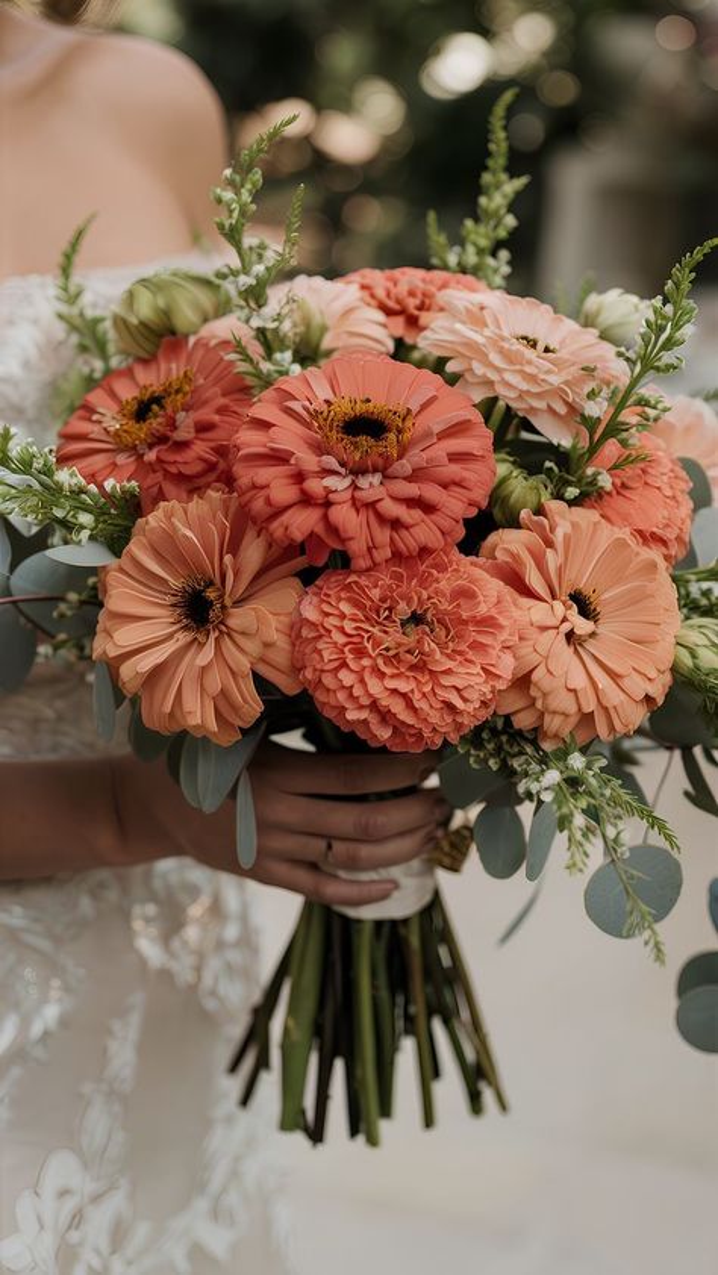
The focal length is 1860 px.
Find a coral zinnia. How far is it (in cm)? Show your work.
Pixel: (362, 461)
Opposite edges: (235, 458), (493, 461)
Span in pixels = sqrt((493 - 235)^2 + (461 - 458)^2) = 258 px
Real span ≈ 13.5 cm
Distance from the camera = focal length * real span / span in pixels = 1860 * 13.5 / 258 = 97.3 cm
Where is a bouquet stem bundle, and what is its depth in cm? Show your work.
Pixel: (367, 1019)
Opposite edges: (234, 1071), (467, 971)
Span in pixels = sqrt((467 - 234)^2 + (1071 - 971)^2) = 254 px
Real span ≈ 17.2 cm
Distance from the camera = focal length * real span / span in pixels = 1860 * 17.2 / 254 = 126.0 cm
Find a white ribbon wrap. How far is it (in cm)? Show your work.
Pixel: (402, 895)
Opposite edges: (335, 907), (435, 882)
Span in pixels = sqrt((435 - 335)^2 + (907 - 882)^2) = 103 px
Real span ≈ 6.7 cm
Distance from the camera = focal length * real span / span in pixels = 1860 * 6.7 / 103 = 121.0 cm
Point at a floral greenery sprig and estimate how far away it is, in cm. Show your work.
Pixel: (576, 806)
Opposite edges: (497, 718), (664, 957)
Span in pixels = sqrt((664 - 497)^2 + (957 - 718)^2) = 292 px
Real span ≈ 16.0 cm
Distance from the camera = focal length * real span / span in pixels = 1860 * 16.0 / 292 = 101.9 cm
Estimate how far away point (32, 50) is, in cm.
151.1
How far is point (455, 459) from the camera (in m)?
0.989
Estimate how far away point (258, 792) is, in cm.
114.3
